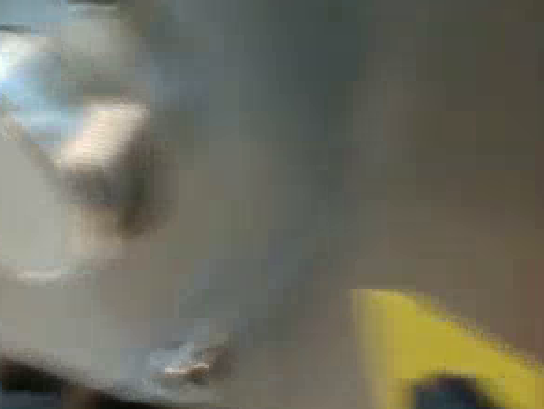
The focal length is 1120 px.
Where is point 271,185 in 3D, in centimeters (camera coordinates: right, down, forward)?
(0.0, -0.3, 16.4)

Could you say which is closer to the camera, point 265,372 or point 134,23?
point 134,23

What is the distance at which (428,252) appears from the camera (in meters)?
0.16

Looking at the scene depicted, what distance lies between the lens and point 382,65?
0.14m

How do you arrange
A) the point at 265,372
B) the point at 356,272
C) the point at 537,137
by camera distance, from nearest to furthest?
the point at 537,137 < the point at 356,272 < the point at 265,372

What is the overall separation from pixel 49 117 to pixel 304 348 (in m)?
0.06

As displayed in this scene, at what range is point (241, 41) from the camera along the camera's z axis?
5.93 inches

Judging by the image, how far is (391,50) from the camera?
0.465 ft

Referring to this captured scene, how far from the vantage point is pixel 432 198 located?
15.2 cm

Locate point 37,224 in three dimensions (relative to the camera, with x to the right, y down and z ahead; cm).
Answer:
(-3.7, 0.3, 17.3)

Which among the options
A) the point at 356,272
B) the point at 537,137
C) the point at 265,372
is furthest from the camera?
the point at 265,372

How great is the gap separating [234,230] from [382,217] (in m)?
0.03

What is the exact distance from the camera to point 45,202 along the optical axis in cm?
16.9

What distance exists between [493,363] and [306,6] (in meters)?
0.06

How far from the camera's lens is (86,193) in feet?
0.54

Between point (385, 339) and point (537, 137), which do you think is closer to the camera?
point (537, 137)

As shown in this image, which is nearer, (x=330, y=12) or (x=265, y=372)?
(x=330, y=12)

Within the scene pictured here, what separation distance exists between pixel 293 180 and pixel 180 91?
0.82 inches

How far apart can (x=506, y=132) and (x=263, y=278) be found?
0.171 ft

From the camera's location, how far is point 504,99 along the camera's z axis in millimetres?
138

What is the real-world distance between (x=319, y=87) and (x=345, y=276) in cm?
3.2

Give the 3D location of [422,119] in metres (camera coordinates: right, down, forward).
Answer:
(0.019, -0.011, 0.145)

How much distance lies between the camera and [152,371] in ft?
0.68
